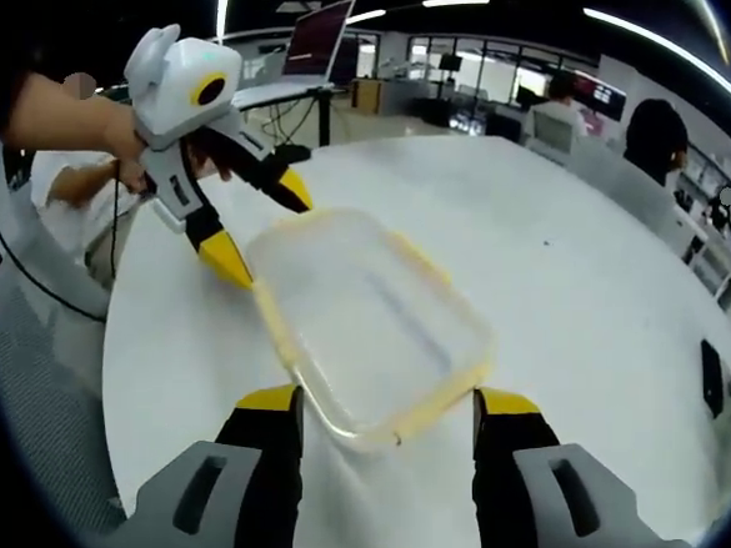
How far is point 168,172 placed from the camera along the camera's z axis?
0.134 m

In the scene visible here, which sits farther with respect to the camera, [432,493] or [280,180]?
[280,180]

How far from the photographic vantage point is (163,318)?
214 mm

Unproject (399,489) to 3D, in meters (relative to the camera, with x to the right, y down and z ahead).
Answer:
(0.019, 0.139, 0.127)

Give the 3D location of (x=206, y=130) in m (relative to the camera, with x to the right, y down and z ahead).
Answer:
(-0.127, -0.112, 0.158)

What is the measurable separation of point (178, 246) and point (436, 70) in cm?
560.2

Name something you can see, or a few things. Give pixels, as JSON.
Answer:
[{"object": "laptop", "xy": [323, 39]}]

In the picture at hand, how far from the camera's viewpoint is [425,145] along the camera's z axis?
619 millimetres

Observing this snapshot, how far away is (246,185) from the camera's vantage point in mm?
420

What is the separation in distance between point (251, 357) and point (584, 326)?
0.336 m

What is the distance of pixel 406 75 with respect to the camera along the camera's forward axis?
4124 mm

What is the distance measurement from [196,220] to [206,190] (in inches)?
13.84

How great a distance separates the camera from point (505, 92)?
3.598 m

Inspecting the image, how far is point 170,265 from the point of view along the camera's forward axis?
27.2cm

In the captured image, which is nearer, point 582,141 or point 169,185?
point 169,185

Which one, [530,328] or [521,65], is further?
[521,65]

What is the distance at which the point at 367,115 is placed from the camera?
428.8 cm

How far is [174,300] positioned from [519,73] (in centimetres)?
568.5
